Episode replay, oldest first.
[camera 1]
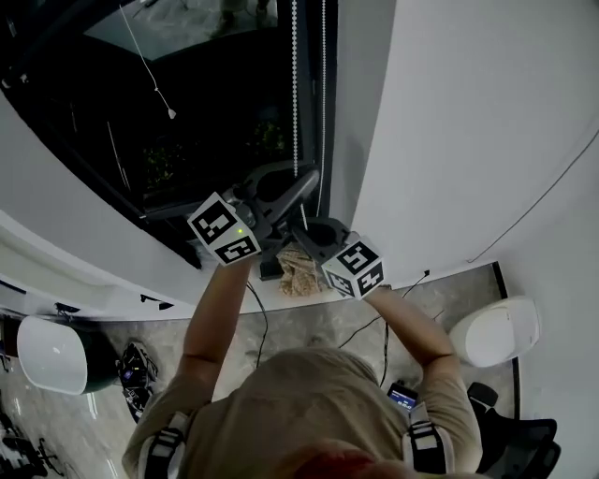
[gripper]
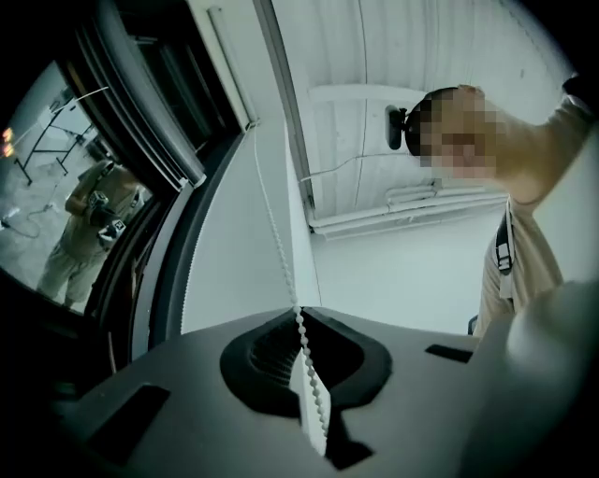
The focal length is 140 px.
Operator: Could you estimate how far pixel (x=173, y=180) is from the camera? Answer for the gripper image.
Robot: 0.28 m
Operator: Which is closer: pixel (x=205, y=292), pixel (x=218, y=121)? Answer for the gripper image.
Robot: Pixel (x=205, y=292)
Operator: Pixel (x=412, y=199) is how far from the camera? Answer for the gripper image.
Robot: 1.60 m
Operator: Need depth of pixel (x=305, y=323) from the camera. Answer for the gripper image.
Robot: 0.10 m
